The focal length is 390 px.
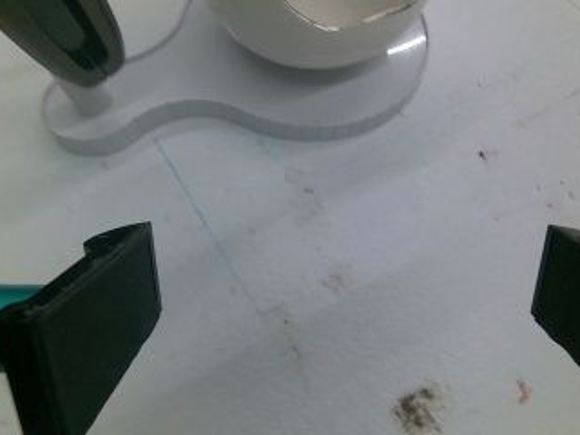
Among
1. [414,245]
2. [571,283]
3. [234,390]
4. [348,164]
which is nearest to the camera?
[571,283]

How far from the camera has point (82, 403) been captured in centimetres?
6.5

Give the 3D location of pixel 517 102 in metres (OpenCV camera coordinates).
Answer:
(0.156, -0.079, 0.262)

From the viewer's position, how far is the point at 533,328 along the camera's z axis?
201 mm

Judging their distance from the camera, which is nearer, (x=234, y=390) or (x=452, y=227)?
(x=234, y=390)

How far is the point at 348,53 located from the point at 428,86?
0.276 ft

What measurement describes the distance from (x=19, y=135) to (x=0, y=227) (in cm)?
6.0

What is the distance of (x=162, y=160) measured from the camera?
23.6 cm

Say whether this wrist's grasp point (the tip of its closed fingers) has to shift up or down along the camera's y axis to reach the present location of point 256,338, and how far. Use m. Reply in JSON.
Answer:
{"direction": "down", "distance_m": 0.052}

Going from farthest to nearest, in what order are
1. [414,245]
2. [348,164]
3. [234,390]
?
[348,164] → [414,245] → [234,390]

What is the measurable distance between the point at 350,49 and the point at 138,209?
0.474 ft

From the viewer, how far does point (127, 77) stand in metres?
0.243

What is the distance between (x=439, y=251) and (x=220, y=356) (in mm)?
130

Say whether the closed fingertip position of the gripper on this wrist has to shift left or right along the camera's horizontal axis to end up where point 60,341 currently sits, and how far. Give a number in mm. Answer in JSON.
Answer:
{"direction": "left", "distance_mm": 49}

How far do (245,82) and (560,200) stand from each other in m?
0.207

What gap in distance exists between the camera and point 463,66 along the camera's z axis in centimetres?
27.4

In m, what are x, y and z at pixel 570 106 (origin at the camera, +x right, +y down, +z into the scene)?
(0.194, -0.077, 0.262)

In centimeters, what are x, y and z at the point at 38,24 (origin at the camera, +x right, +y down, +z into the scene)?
(-10.4, -8.0, 16.6)

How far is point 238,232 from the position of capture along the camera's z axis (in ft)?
0.718

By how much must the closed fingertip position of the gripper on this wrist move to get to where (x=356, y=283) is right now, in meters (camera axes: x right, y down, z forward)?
(0.021, 0.028, 0.096)

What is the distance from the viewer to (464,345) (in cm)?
19.7

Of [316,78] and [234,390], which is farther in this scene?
[316,78]

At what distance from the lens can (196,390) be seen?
186 millimetres

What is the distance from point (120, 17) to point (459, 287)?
278mm

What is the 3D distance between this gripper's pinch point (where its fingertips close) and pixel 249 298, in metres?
0.104

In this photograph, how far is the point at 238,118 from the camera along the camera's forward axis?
0.799 ft
